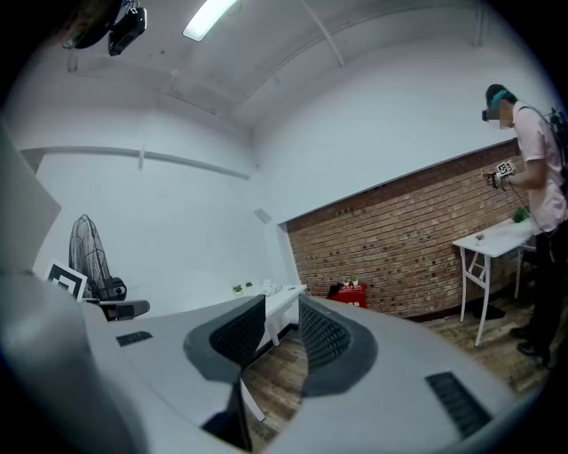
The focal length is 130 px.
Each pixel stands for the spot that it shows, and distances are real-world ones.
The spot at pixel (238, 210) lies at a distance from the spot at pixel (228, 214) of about 0.14m.
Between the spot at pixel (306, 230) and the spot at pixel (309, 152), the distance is 0.86m.
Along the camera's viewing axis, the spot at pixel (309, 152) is 1.30m out.
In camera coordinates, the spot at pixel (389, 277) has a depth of 1.01m.
